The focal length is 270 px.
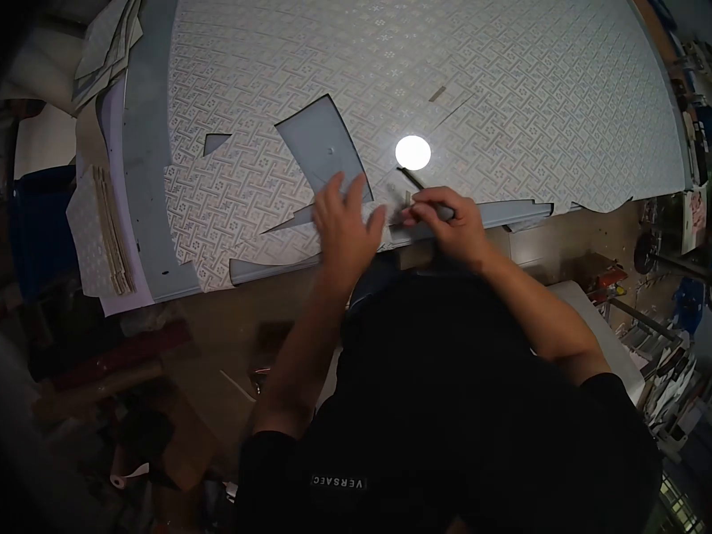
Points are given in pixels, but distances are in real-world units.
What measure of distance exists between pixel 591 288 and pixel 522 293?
1.339 meters

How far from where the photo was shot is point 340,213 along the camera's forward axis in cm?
40.3

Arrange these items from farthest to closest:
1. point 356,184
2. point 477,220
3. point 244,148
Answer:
point 244,148
point 356,184
point 477,220

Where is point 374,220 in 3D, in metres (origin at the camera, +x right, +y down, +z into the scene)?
(0.030, -0.075, 0.435)

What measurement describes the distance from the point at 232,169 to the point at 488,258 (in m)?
0.467

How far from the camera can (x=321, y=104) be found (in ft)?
1.418

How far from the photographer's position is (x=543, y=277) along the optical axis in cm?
130.5

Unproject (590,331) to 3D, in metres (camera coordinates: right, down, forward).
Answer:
(0.339, 0.097, 0.282)

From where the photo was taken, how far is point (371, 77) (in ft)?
1.342

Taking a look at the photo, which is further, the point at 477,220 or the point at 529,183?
the point at 529,183

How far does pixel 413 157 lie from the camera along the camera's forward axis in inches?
63.26

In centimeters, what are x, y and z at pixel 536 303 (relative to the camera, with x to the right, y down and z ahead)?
(25.2, 5.2, 32.1)

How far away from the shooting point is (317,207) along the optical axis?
42.1cm

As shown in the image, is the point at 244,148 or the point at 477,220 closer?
the point at 477,220

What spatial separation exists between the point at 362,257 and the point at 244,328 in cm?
141.1

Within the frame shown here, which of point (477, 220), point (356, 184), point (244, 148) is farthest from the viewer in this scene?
point (244, 148)

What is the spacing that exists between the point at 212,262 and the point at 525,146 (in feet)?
2.188

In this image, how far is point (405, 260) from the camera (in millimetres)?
1308

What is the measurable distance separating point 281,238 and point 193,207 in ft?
0.680

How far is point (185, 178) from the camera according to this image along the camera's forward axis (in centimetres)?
46.6

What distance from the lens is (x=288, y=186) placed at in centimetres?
46.5

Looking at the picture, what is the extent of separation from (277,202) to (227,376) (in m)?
1.500

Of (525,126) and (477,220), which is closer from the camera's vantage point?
(477,220)
